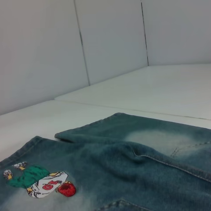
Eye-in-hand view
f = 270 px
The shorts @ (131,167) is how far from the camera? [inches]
About 14.5 inches.
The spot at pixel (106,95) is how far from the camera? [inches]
About 35.9 inches.
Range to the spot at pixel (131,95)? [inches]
About 33.6 inches.
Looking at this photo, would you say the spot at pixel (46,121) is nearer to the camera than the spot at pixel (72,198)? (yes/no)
No.
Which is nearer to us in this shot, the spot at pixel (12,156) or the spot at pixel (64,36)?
The spot at pixel (12,156).
